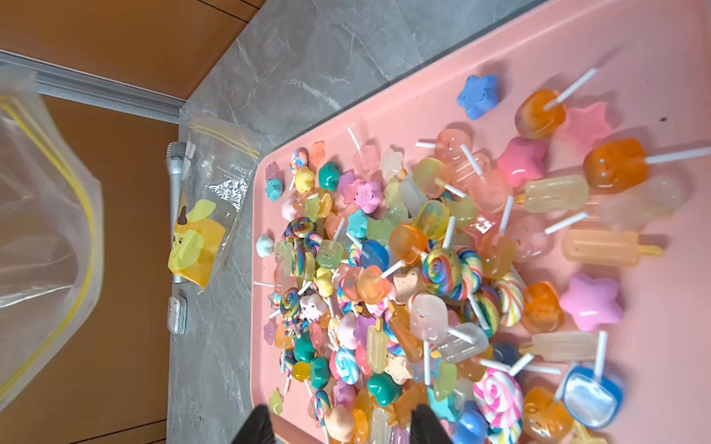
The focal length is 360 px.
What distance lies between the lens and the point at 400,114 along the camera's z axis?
267 mm

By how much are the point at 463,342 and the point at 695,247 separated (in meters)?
0.100

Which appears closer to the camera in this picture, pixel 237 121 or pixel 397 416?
pixel 397 416

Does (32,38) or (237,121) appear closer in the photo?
(237,121)

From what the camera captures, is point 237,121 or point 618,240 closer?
point 618,240

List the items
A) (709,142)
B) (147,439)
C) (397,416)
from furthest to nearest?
1. (147,439)
2. (397,416)
3. (709,142)

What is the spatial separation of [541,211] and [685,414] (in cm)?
9.1

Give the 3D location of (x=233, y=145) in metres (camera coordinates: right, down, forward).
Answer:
(-0.159, -0.093, 0.458)

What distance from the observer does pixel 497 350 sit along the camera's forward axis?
0.639ft

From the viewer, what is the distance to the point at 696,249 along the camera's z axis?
0.143 metres

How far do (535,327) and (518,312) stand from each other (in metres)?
0.012

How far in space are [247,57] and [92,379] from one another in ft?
2.015

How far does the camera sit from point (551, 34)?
0.189 m

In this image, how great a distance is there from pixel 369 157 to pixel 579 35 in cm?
14.9

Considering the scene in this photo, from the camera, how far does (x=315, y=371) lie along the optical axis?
29.6 centimetres

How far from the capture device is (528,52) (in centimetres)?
19.8

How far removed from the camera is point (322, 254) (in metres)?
0.299

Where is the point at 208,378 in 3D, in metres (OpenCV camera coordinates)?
(-0.224, 0.221, 0.532)

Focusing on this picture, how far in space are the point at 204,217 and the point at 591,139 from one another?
42.5 cm

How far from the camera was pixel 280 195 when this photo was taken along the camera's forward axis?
1.283ft

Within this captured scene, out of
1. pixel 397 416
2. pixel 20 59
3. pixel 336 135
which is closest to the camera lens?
pixel 397 416

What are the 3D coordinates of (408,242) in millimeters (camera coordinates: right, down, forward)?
(32, 12, 225)

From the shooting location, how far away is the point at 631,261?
0.521 feet
